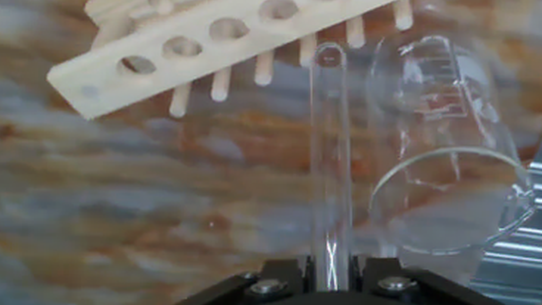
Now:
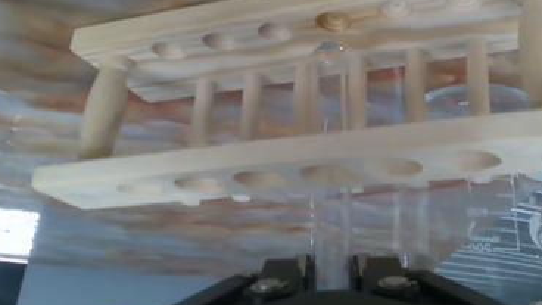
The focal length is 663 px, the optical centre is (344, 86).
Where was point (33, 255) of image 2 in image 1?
out of view
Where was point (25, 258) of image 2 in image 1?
out of view
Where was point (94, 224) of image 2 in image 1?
out of view
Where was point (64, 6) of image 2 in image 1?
out of view
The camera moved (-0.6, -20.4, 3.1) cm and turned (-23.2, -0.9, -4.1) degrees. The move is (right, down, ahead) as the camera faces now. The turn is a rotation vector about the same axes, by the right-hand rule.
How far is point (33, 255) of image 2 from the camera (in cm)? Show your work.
Match in image 1: out of view, so can't triangulate
Estimated depth ≈ 81.4 cm
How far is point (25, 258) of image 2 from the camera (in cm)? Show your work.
Match in image 1: out of view, so can't triangulate
Estimated depth ≈ 82.4 cm
